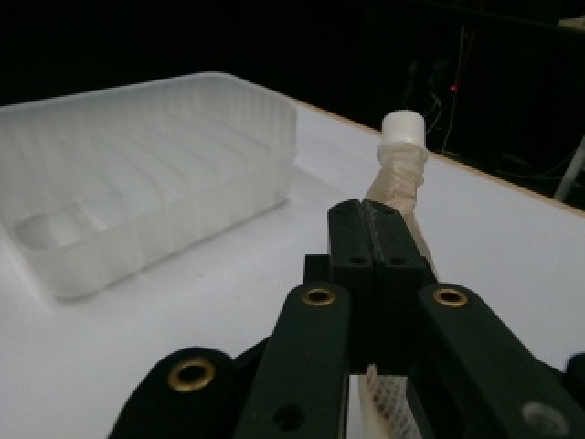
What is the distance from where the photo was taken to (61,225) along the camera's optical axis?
347mm

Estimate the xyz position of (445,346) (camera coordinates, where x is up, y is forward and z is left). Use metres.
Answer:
(-0.019, 0.059, -0.023)

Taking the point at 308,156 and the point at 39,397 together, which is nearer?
the point at 39,397

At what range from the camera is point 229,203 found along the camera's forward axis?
330 millimetres

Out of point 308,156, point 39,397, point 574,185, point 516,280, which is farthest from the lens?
point 574,185

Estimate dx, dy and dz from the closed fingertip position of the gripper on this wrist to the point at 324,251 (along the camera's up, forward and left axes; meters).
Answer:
(-0.020, 0.219, -0.009)

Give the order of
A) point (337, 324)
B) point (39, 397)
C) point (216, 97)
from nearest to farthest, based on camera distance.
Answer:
1. point (337, 324)
2. point (39, 397)
3. point (216, 97)

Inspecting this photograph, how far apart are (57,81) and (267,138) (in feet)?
2.108

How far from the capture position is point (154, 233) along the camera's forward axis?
0.292 m

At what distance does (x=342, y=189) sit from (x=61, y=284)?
258 mm

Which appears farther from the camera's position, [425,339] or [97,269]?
[97,269]

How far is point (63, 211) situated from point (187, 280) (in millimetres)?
147

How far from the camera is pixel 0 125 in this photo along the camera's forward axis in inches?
12.53

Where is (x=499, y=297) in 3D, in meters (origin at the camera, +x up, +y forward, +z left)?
(-0.059, 0.289, -0.158)

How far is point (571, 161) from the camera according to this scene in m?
1.377

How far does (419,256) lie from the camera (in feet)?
0.268

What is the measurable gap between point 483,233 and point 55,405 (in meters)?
0.342

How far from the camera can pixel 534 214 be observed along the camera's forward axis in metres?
0.383

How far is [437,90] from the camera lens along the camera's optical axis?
1.799 metres

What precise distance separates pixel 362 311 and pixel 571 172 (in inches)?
65.54

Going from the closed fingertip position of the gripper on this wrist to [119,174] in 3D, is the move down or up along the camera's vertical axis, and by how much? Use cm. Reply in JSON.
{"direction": "up", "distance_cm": 3.9}

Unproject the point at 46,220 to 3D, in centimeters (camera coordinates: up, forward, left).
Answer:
(-0.1, 35.3, 20.7)

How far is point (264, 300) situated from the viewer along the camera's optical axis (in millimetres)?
285

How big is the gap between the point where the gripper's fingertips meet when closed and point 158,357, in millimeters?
184

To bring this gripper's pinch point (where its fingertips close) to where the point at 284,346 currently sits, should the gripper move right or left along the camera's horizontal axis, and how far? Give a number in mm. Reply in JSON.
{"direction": "left", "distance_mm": 20}

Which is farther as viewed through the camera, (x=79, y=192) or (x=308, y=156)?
(x=308, y=156)

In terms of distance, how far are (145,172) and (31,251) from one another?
0.090 metres
